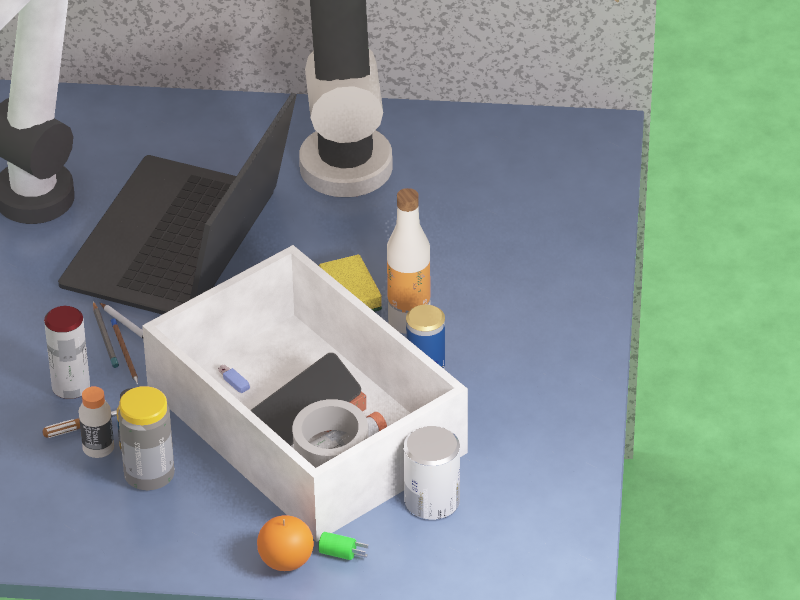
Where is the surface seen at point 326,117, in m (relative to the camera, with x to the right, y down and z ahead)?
(-0.107, -0.265, 4.714)

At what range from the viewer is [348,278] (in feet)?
15.20

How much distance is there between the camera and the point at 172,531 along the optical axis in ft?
14.12

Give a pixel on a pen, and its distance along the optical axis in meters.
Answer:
(124, 350), 4.557 meters

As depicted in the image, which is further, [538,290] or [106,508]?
[538,290]

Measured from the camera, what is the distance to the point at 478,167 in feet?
15.93

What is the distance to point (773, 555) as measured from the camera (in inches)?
208.09

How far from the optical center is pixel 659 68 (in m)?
6.24

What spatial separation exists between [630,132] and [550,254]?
1.007ft

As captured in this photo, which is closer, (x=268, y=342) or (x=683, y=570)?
(x=268, y=342)

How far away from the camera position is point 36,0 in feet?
15.05

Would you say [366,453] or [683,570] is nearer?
[366,453]

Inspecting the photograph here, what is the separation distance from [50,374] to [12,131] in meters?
0.41

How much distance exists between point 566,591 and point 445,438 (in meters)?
0.26

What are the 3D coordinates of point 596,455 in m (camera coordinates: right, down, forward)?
(0.266, 0.211, 4.401)

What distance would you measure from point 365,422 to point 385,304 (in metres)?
0.36

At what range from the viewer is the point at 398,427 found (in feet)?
14.03

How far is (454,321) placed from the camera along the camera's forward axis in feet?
15.11
